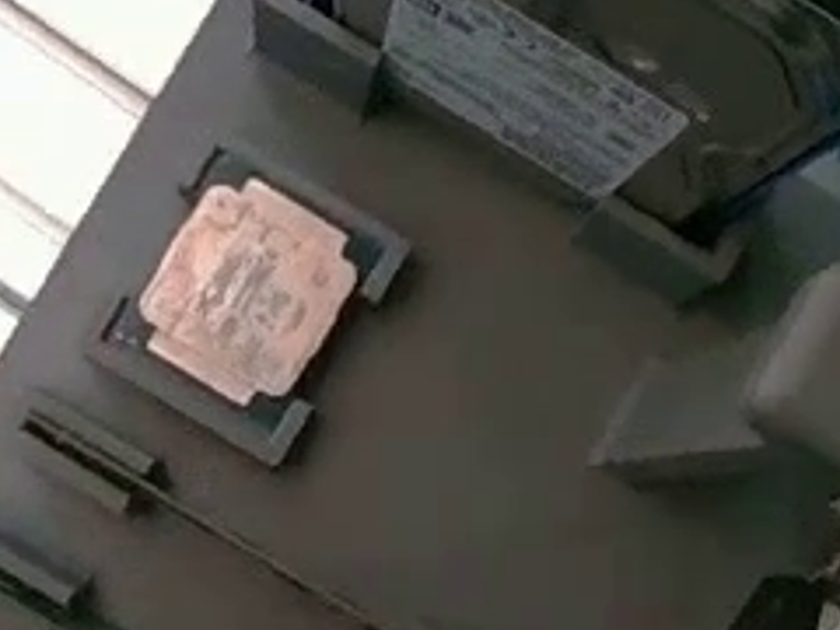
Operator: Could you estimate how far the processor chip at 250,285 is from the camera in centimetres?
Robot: 33.5 cm
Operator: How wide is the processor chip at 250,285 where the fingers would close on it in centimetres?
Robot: 4.4 cm
